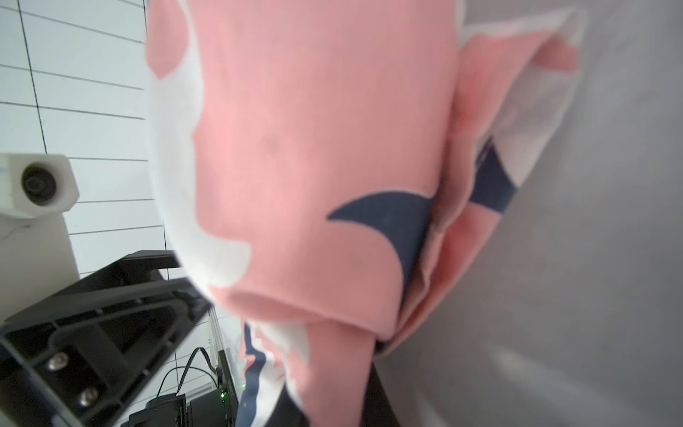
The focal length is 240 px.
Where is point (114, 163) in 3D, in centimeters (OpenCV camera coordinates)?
(-45.8, -9.6, 49.6)

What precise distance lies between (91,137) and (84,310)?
1.755 ft

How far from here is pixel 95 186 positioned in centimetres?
48.9

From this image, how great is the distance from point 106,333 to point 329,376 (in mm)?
134

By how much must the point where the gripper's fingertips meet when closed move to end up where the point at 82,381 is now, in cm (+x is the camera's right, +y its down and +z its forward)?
(-12.5, 2.6, 2.2)

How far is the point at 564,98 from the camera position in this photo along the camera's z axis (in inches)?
1.81

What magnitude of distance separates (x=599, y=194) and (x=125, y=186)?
0.688 m

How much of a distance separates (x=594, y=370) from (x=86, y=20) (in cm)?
72.4

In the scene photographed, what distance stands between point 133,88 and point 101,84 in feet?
0.158

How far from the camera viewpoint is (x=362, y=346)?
0.066m

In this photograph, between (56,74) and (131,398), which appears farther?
(56,74)

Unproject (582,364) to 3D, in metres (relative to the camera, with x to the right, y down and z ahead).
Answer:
(0.052, 0.030, 0.050)

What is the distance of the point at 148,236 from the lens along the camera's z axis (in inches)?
21.90

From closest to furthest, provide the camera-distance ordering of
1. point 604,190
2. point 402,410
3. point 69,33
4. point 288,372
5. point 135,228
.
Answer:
point 604,190, point 288,372, point 402,410, point 69,33, point 135,228

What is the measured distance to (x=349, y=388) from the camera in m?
0.063

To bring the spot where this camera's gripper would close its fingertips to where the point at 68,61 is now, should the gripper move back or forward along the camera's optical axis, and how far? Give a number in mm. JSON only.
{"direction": "forward", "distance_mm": 335}

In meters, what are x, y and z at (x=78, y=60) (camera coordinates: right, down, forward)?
(-0.470, -0.261, 0.436)

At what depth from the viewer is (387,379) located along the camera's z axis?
10.2 cm

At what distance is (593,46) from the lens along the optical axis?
0.140 feet

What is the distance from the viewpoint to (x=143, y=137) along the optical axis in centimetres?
51.0

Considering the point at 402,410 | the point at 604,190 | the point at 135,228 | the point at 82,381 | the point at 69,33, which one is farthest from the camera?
the point at 135,228

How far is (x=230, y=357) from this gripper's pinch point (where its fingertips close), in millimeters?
444

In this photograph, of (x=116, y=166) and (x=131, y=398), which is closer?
(x=131, y=398)

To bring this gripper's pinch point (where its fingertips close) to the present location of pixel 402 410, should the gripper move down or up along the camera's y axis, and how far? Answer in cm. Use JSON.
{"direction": "down", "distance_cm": 2.3}

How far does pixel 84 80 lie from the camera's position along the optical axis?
1.462 ft

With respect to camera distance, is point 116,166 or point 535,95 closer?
point 535,95
